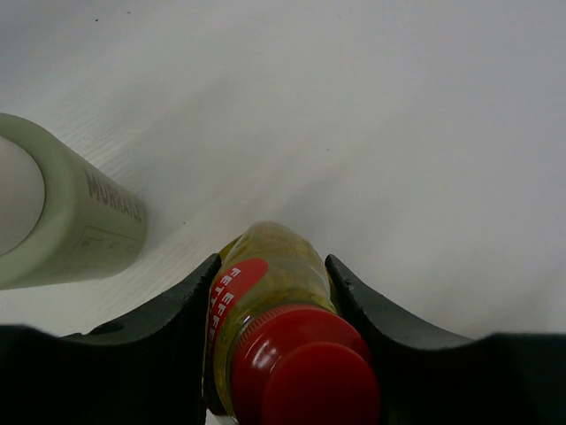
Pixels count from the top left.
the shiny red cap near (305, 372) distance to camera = 6.7cm
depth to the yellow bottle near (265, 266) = 10.8cm
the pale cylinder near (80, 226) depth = 13.4cm
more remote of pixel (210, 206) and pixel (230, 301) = Pixel (210, 206)
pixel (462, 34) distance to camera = 31.9cm
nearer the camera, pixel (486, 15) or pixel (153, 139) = Pixel (153, 139)
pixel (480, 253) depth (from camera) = 29.2cm
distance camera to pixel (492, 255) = 29.4cm
